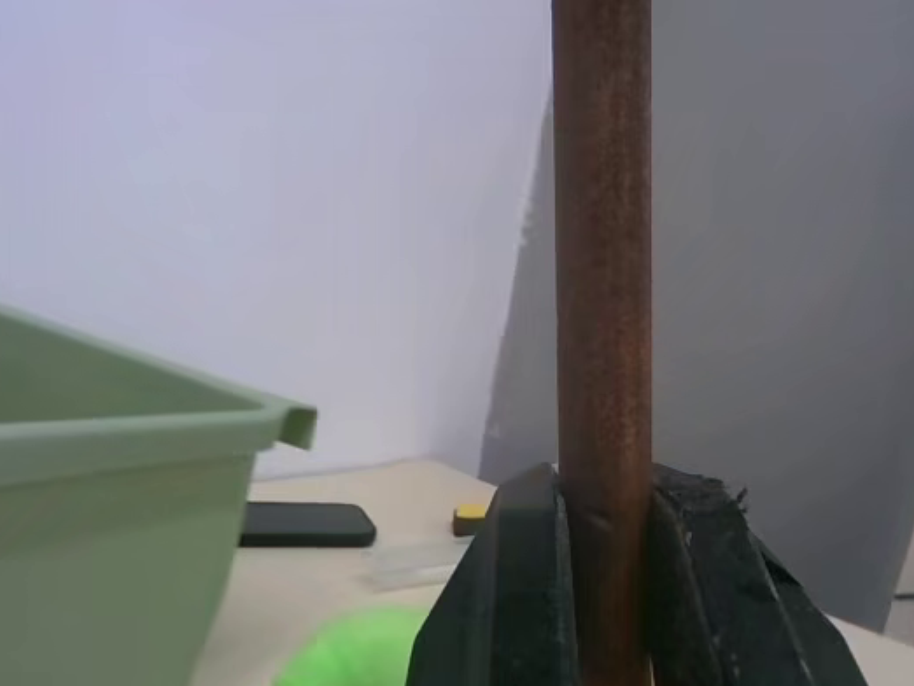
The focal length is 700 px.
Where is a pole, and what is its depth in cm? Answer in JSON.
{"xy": [601, 35], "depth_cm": 7.7}
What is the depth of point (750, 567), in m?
0.070
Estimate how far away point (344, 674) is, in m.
0.325
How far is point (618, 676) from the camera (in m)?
0.087
